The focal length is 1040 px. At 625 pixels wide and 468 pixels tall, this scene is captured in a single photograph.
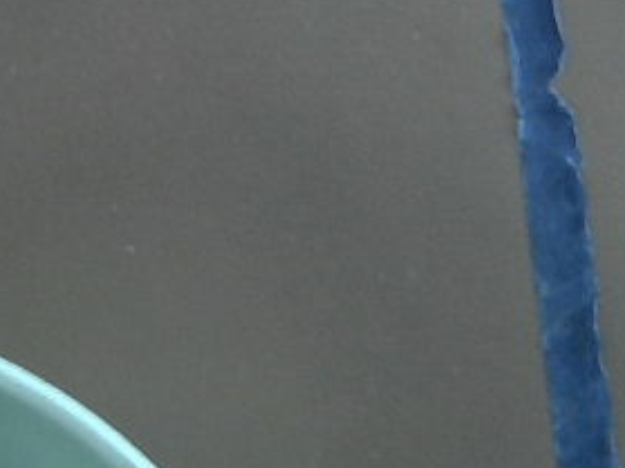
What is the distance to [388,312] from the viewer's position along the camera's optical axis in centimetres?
17.8

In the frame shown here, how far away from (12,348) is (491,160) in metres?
0.088

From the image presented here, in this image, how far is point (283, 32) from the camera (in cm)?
18.1

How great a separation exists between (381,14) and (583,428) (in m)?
0.078

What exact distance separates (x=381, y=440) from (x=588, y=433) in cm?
3.4

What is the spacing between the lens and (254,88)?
18.0 centimetres

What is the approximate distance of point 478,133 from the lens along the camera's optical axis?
181mm

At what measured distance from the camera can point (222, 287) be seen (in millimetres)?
177

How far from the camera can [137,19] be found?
0.590ft

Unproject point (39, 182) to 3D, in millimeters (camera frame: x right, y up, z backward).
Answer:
(-48, 9, -177)

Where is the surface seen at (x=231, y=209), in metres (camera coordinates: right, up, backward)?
(-0.014, 0.004, -0.178)

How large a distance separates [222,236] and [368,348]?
0.031m

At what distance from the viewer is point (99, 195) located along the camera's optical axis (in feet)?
0.581

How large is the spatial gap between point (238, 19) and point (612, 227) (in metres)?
0.072

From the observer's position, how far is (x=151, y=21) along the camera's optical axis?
180 mm

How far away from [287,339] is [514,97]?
2.21 inches

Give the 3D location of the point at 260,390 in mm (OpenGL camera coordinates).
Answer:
(-9, -27, -176)

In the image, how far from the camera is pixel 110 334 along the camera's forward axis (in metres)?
0.175
